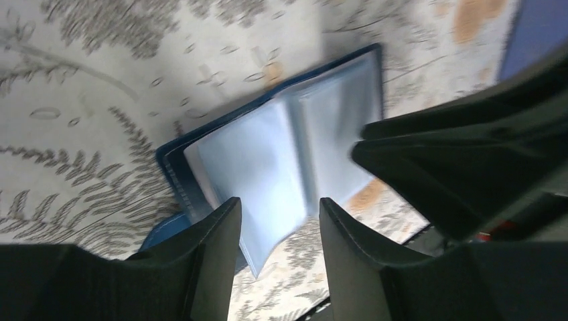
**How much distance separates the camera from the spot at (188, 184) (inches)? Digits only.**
5.9

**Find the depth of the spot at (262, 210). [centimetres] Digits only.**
17.9

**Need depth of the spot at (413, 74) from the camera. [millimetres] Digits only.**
230

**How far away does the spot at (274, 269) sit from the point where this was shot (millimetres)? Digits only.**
227

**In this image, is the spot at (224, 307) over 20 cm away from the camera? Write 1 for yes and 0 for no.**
0

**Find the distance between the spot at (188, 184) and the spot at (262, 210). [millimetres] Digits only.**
50

